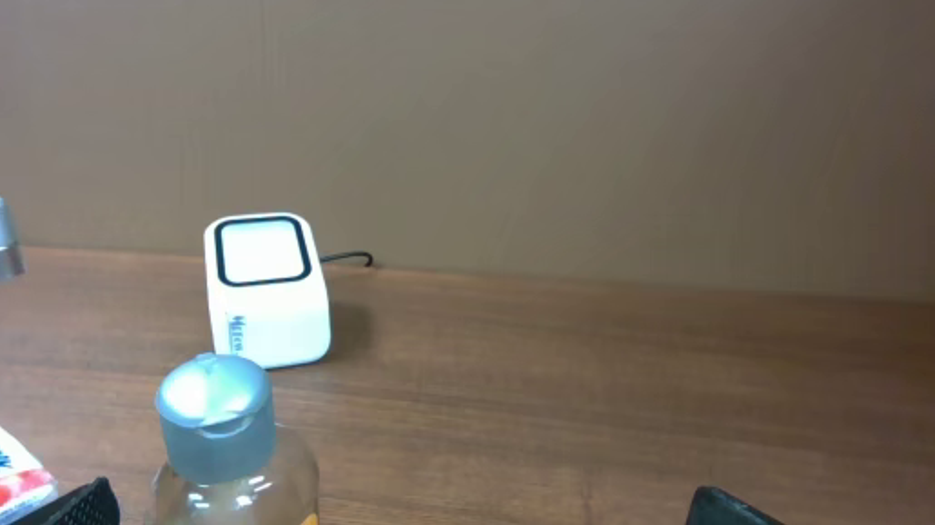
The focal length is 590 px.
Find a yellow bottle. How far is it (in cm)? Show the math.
Location: (231, 520)
Edge pixels: (155, 490), (316, 490)
Apparent span = 316 - 155 = 161 px
Physical span ≈ 4.7 cm
Distance = focal length × physical span / apparent span = 590 × 4.7 / 161 = 17.2 cm
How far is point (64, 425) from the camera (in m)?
0.398
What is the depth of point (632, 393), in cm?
43.6
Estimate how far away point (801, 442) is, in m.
0.390
